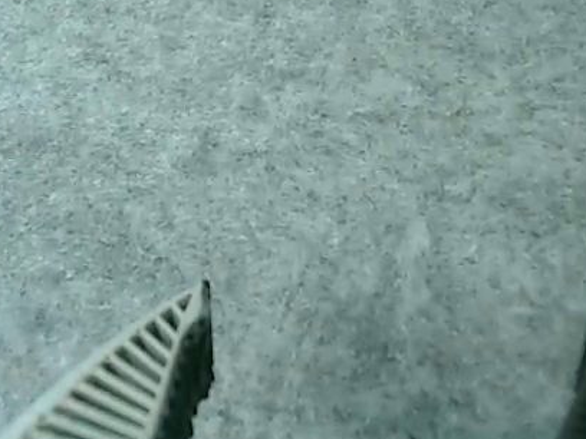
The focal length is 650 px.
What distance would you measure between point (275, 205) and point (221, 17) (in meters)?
0.08

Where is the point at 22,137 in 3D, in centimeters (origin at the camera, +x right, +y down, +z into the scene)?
(-9.7, -3.0, 22.9)

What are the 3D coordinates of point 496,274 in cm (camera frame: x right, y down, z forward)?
(6.4, 1.7, 20.7)

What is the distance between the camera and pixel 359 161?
22.2 cm

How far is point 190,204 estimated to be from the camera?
218 mm

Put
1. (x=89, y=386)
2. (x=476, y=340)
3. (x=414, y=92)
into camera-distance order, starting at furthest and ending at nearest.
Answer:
(x=414, y=92) → (x=476, y=340) → (x=89, y=386)

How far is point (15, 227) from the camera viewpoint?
8.55 inches

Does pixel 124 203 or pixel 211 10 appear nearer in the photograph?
pixel 124 203

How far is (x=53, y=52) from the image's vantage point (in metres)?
0.24

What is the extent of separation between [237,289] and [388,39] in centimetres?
10.9

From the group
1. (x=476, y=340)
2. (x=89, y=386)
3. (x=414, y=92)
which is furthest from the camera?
(x=414, y=92)

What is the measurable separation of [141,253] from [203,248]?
0.067 ft

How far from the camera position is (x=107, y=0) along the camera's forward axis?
0.25 metres

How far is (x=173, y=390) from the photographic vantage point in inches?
3.79

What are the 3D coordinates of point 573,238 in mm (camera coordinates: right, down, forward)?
(90, 6, 210)

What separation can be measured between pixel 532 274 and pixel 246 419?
99mm

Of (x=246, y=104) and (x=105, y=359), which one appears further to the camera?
(x=246, y=104)

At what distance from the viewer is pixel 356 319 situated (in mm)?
203

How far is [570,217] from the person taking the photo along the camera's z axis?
21.3 cm

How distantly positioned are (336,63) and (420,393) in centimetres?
11.8

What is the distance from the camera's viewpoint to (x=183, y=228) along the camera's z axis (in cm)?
21.5

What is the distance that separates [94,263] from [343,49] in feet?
0.39

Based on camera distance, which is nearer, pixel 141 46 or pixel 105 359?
pixel 105 359
